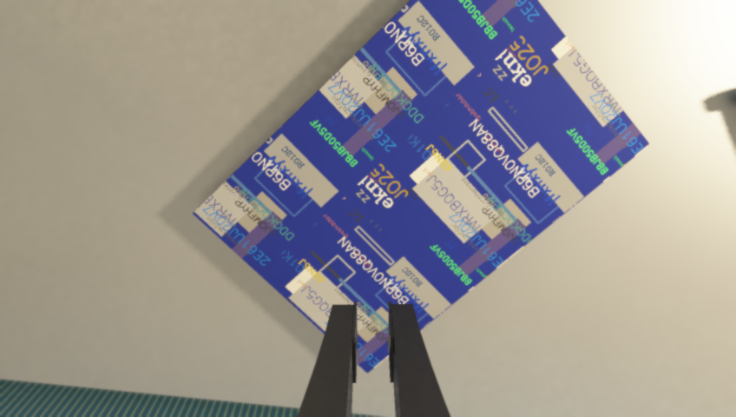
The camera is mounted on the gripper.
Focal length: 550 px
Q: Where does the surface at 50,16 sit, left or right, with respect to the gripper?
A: Left.
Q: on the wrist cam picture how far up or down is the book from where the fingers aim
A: Up: 20 millimeters.
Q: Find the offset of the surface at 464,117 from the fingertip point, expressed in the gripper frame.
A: Right: 47 millimeters, up: 44 millimeters and forward: 121 millimeters.
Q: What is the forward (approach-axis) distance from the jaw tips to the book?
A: Approx. 120 millimeters.
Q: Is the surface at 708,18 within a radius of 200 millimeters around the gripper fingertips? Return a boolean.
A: False
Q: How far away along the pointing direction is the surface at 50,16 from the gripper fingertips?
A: Approx. 132 millimeters.
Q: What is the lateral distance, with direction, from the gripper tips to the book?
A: Right: 27 millimeters.
